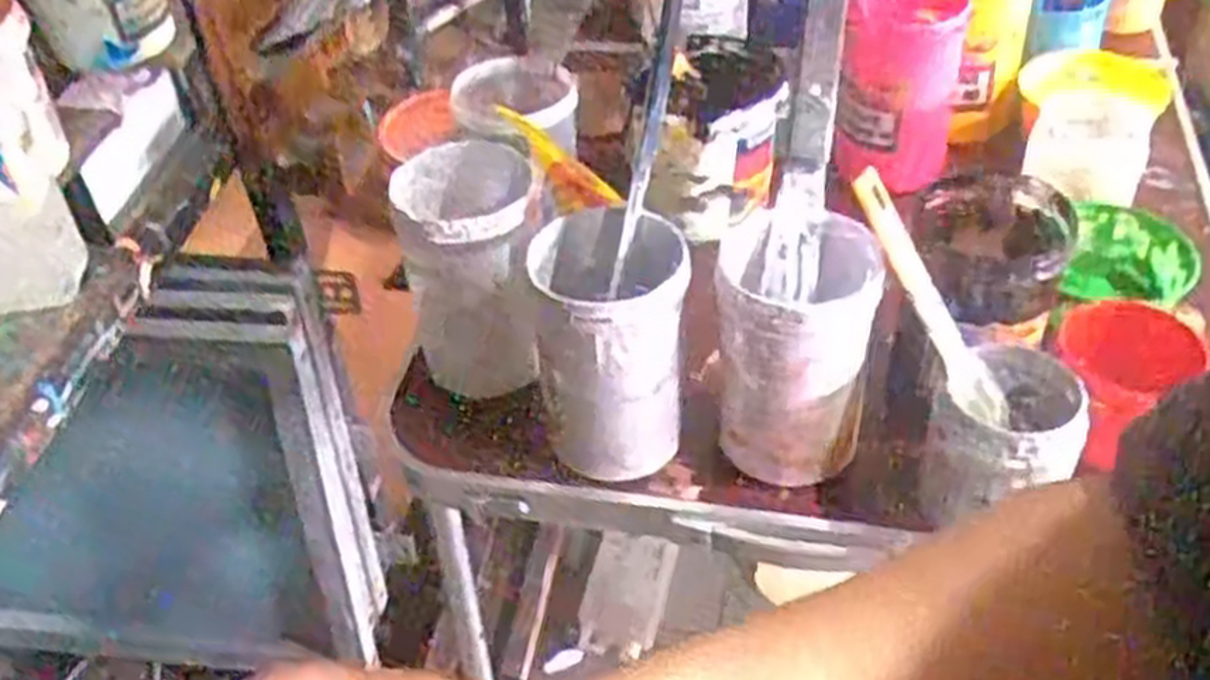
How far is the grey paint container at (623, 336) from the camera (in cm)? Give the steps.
Opposite edges: (608, 209), (608, 482)
Actual span ~ 17.0 cm
Span in pixels = 482 - 209 = 273 px
Focal length ~ 1090 px
Distance from the camera = focal length * actual span / span in pixels = 1090 * 17.0 / 273 = 67.9 cm
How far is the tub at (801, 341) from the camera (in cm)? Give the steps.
Opposite edges: (787, 211), (787, 487)
Actual span ~ 17.0 cm
Span in pixels = 487 - 211 = 276 px
Distance from the camera = focal length * actual span / span in pixels = 1090 * 17.0 / 276 = 67.1 cm
